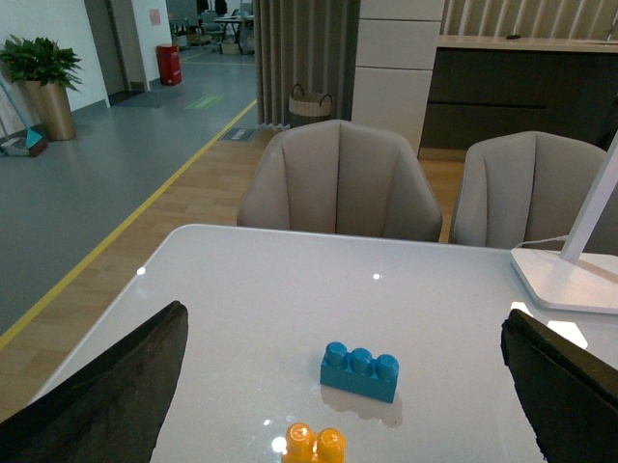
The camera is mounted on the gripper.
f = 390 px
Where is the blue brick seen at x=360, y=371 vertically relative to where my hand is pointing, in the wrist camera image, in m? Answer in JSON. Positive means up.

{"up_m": -0.302}

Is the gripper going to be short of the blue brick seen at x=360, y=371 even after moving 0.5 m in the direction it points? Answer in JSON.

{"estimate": false}

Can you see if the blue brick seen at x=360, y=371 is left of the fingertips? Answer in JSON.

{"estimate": false}

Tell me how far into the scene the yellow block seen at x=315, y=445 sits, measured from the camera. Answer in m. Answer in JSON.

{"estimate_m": 0.381}

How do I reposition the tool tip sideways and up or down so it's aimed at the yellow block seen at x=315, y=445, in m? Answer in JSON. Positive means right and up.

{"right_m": -0.001, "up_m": -0.301}

